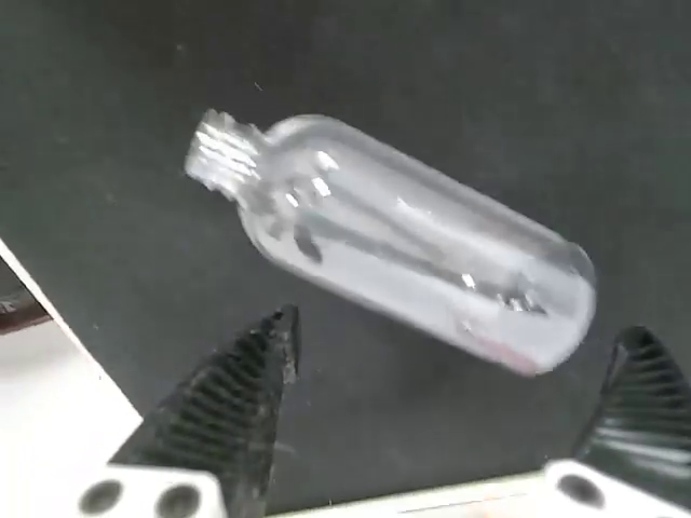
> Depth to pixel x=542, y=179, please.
From the viewpoint of this photo, pixel x=542, y=179 is 0.158 meters away.
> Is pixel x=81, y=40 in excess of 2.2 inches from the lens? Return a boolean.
True
